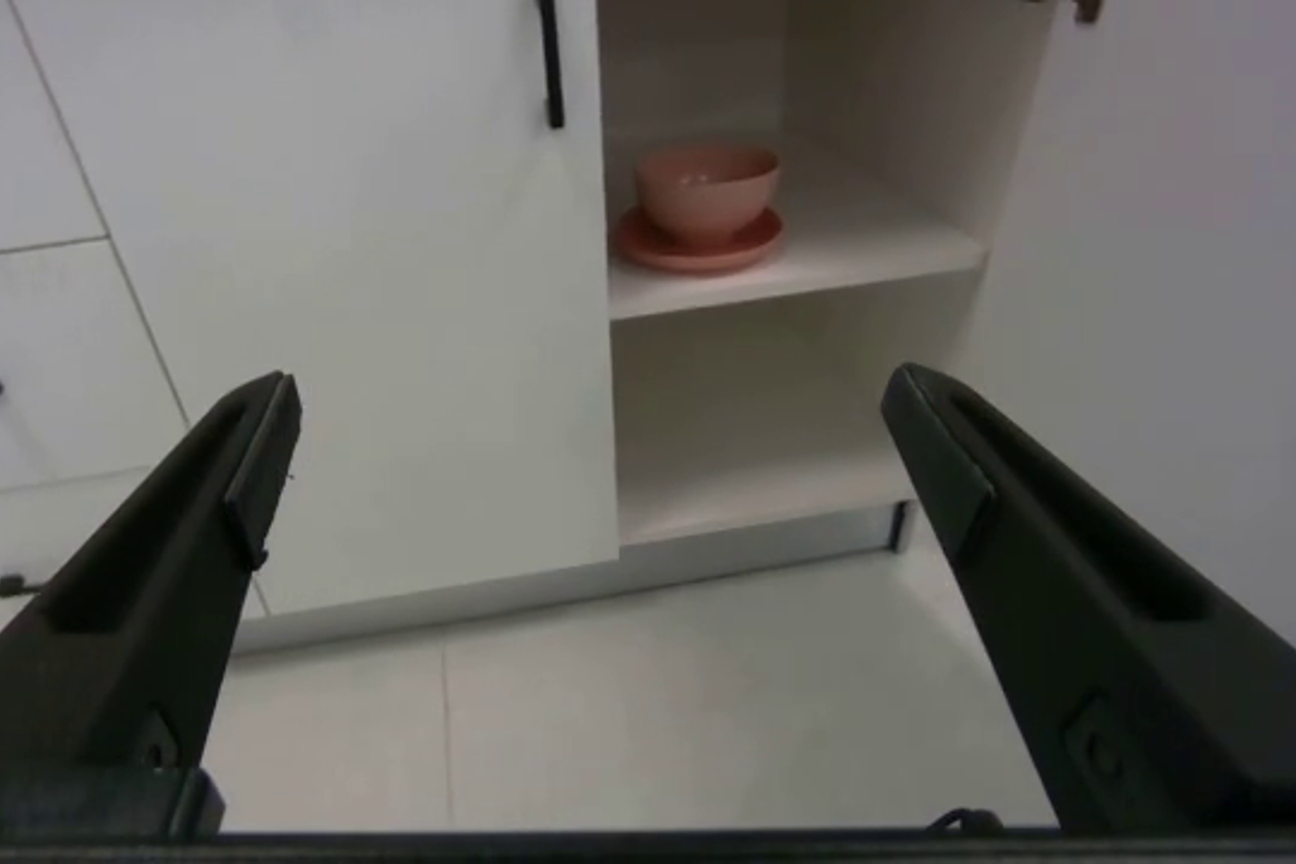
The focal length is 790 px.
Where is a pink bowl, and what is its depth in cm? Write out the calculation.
Location: (690, 193)
Opposite edges: (639, 195), (771, 195)
Size in pixels = 771 - 639 = 132 px
Physical size: about 12.9 cm
Distance = focal length * physical size / size in pixels = 790 * 12.9 / 132 = 77.2 cm
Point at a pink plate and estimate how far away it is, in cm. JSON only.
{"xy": [642, 241], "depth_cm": 80.8}
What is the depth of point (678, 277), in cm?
77.6
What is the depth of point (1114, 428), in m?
0.672
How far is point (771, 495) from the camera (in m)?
0.934
